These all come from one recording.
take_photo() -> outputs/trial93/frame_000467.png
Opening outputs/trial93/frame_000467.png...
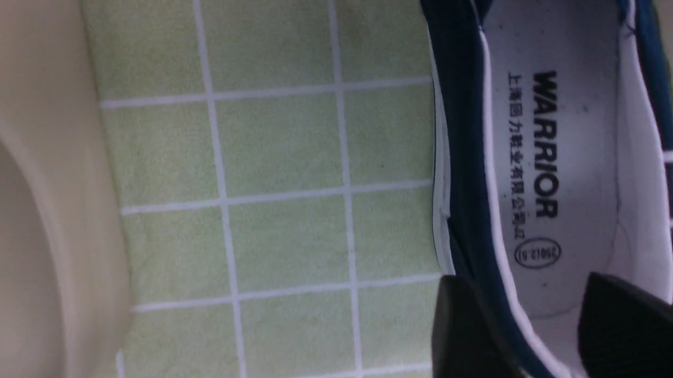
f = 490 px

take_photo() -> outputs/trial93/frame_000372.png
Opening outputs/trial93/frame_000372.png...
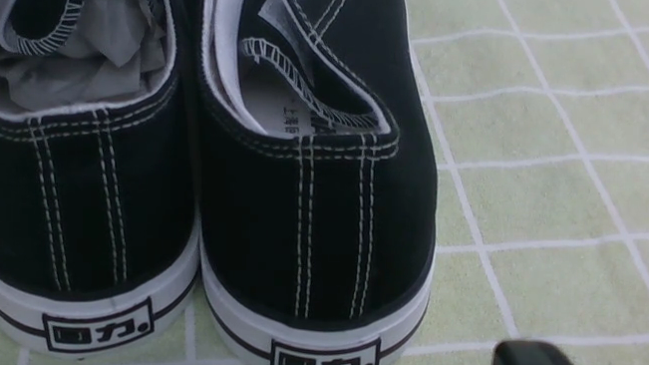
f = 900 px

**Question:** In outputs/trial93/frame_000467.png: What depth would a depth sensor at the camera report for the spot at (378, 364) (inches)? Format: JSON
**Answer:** {"answer_in": 8.1}

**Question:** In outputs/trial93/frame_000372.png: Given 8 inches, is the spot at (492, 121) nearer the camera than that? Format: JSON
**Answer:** {"answer": false}

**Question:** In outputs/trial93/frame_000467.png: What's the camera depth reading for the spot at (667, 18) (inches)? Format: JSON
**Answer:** {"answer_in": 7.1}

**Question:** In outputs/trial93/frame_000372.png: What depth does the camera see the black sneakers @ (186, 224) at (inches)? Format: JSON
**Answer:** {"answer_in": 9.7}

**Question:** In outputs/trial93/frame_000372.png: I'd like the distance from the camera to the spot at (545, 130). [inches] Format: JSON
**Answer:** {"answer_in": 13.5}

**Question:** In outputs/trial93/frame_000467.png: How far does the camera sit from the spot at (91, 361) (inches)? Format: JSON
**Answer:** {"answer_in": 6.6}

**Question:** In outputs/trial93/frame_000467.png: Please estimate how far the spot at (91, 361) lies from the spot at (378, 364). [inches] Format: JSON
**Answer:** {"answer_in": 4.3}

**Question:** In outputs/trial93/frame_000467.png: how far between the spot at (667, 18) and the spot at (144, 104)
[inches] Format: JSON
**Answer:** {"answer_in": 7.7}

